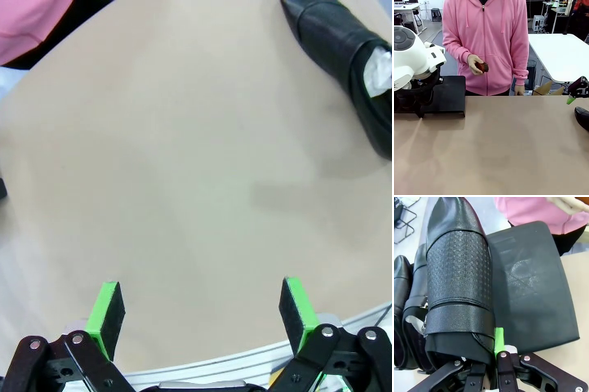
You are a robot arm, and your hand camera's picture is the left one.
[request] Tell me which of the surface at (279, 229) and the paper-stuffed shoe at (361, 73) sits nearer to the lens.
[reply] The paper-stuffed shoe at (361, 73).
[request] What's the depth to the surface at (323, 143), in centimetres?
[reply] Approximately 35 centimetres.
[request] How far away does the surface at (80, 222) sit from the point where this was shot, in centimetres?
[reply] Approximately 46 centimetres.
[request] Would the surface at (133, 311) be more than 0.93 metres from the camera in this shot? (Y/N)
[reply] N.
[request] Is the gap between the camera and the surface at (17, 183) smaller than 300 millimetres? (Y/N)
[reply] N.
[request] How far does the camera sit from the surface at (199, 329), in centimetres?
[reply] Approximately 42 centimetres.
